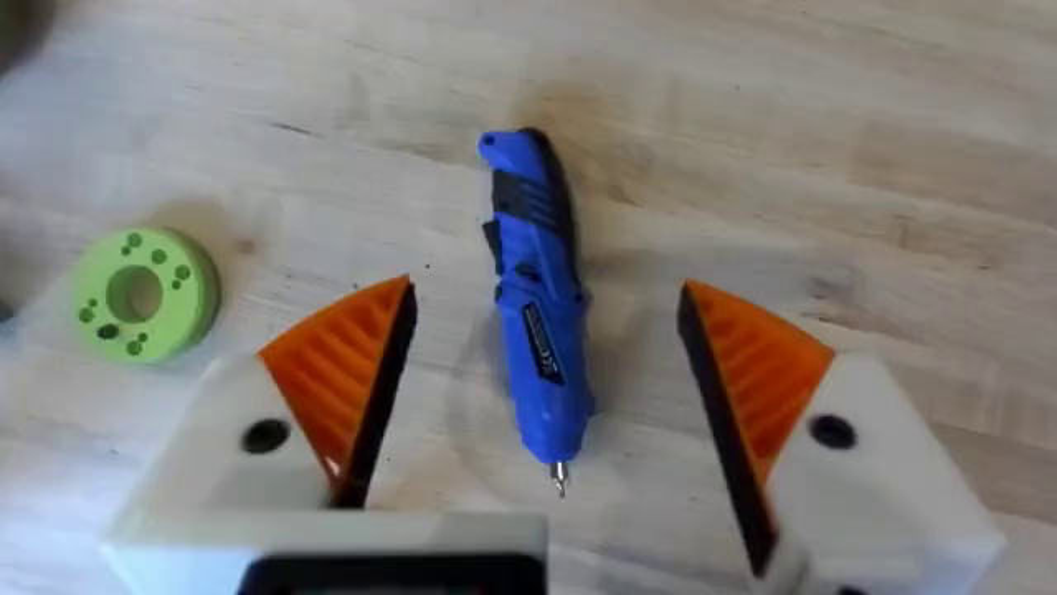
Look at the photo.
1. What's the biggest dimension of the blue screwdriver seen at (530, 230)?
Estimated 22.0cm.
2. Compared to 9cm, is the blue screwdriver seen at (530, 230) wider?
no
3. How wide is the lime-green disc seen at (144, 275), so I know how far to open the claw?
Probably around 8.8cm.
